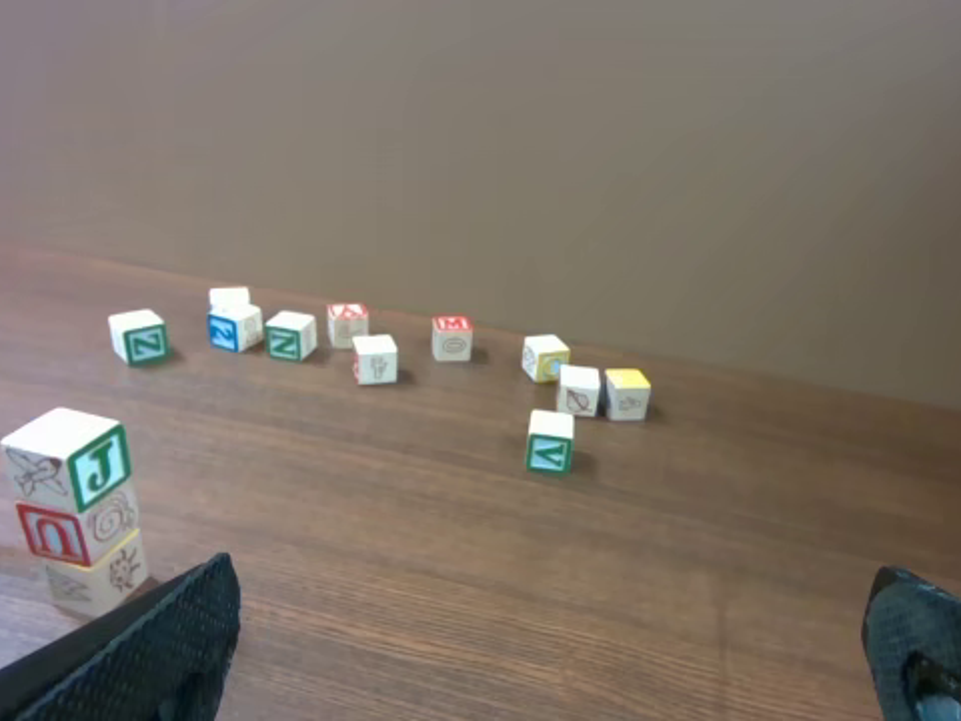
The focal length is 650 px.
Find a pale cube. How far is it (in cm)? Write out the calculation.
Location: (67, 451)
Edges: (46, 415), (91, 505)
Span in the image = √((91 − 46)² + (505 − 415)²) = 101 px
True span ≈ 4.3 cm
Depth = focal length × true span / span in the image = 650 × 4.3 / 101 = 27.7 cm
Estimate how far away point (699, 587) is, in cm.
36.3
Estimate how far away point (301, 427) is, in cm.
45.2
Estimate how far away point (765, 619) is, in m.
0.348
